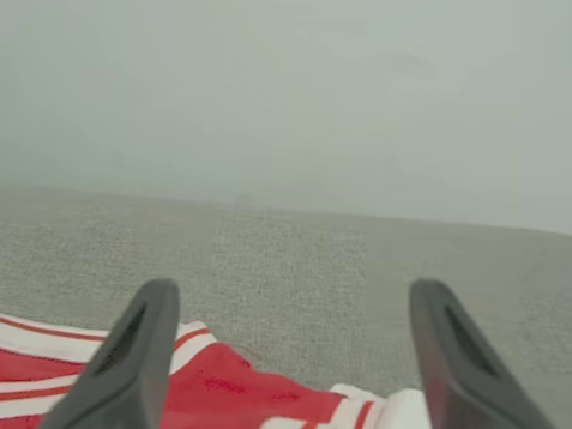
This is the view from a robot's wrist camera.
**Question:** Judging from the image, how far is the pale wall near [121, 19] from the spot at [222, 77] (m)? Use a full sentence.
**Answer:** The distance separating the pale wall near [121, 19] and the spot at [222, 77] is roughly 0.101m.

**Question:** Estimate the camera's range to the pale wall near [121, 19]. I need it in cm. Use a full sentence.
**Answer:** Seen from the camera, the pale wall near [121, 19] lies at a depth of 53.4cm.

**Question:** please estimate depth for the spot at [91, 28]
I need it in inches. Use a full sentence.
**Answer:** From the lens, the spot at [91, 28] is about 21.2in away.

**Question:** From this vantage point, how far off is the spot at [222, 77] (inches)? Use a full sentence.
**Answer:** Along the camera's viewing axis, the spot at [222, 77] is 21.9in out.

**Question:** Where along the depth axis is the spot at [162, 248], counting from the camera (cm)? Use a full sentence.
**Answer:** Along the camera's viewing axis, the spot at [162, 248] is 34.1cm out.

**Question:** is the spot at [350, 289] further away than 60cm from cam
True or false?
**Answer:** false

